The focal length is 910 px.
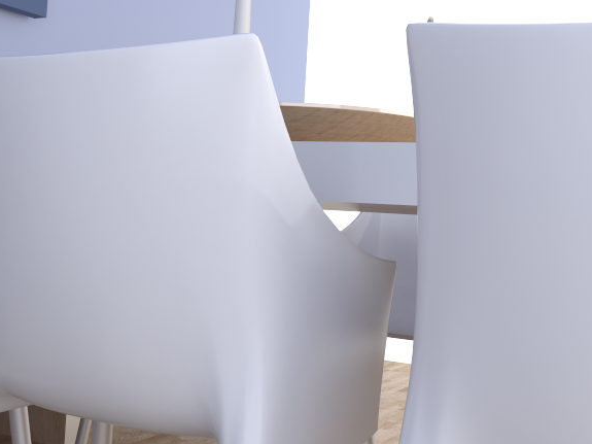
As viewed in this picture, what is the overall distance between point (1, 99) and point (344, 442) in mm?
513

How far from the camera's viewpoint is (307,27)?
4451mm

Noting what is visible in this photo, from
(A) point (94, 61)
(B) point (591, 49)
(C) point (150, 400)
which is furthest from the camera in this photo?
(C) point (150, 400)

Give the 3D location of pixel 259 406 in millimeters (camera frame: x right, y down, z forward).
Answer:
(-33, 168, 840)

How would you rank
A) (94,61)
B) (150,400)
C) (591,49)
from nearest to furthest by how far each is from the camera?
(591,49) → (94,61) → (150,400)

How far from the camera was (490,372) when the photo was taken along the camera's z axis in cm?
72

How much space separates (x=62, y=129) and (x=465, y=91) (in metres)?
0.37

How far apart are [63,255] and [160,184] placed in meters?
0.13

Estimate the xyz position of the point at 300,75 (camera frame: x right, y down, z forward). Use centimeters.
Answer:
(2, -71, 441)

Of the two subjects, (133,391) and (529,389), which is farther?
(133,391)

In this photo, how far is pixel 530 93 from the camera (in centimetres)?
65

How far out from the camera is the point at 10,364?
3.10ft

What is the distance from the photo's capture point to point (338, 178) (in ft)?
3.36

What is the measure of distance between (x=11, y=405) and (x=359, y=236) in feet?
4.00

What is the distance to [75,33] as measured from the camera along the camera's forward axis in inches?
116

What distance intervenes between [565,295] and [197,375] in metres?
0.35

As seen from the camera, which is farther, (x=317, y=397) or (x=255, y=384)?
(x=317, y=397)

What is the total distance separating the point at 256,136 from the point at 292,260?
0.13 m

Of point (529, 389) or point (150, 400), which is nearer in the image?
point (529, 389)

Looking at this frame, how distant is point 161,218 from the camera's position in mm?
828

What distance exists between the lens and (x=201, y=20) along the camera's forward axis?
11.8ft

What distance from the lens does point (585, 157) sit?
2.09ft

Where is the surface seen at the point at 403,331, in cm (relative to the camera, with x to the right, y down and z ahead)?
(23, 23, 200)
